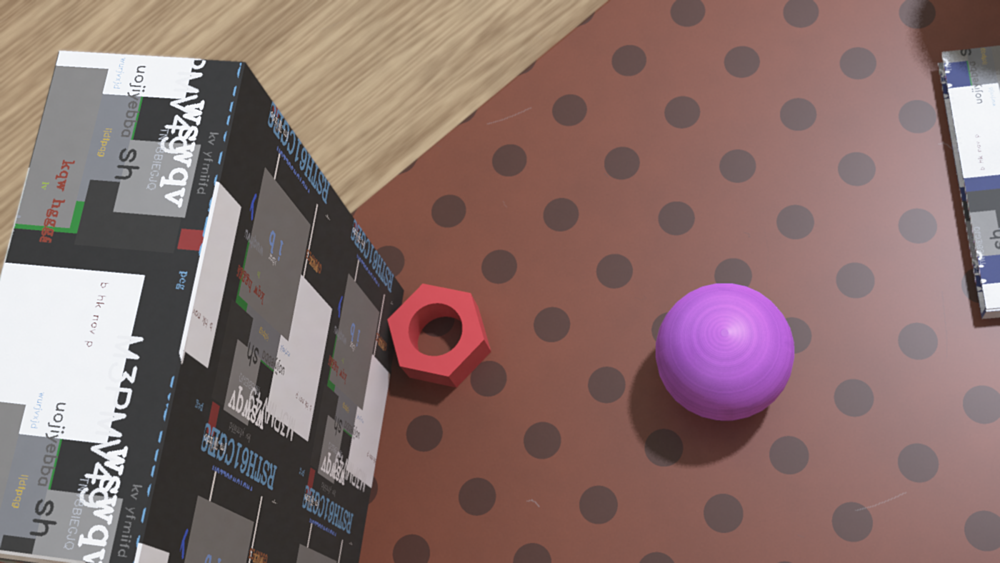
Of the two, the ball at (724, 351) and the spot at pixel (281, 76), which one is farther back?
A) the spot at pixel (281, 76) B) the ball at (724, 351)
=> A
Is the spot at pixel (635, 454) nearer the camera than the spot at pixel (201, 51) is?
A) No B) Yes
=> B
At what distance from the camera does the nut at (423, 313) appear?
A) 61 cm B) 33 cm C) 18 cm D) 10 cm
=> A
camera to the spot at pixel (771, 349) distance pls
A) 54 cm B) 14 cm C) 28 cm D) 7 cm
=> A
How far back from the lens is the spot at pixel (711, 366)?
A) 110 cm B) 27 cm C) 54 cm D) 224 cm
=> C
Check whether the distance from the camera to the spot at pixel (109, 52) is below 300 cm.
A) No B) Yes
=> B
